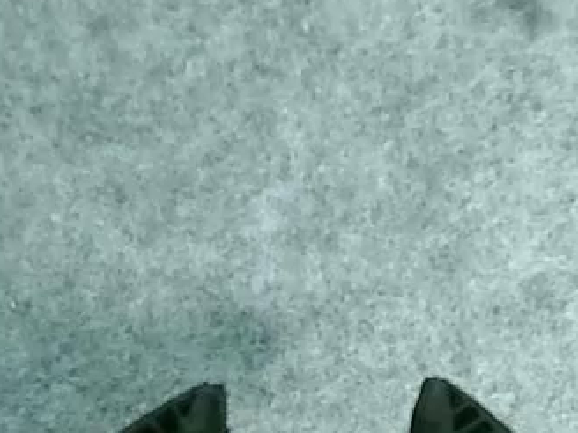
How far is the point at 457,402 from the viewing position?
0.116m

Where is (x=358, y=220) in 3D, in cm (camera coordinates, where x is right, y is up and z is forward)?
(1.3, -0.1, 14.8)

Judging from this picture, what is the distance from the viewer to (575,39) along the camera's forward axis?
15.0 centimetres

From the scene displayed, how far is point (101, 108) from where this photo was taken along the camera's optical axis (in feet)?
0.459

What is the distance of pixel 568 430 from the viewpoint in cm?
15.8

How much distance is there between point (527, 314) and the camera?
154 millimetres

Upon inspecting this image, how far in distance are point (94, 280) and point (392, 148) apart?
0.195 feet

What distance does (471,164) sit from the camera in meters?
0.150

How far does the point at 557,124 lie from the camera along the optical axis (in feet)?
0.496

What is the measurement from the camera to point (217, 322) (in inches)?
5.76

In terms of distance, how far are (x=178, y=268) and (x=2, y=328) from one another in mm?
33

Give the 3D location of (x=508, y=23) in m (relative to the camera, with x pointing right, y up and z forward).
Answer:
(0.040, 0.035, 0.148)

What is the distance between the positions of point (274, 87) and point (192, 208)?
0.086 feet

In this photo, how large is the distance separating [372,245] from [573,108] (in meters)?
0.046

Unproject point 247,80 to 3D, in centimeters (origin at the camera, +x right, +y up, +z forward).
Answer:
(-0.7, 2.4, 14.3)

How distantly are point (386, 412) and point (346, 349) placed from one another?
1.5cm

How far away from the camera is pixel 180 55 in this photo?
0.462 ft
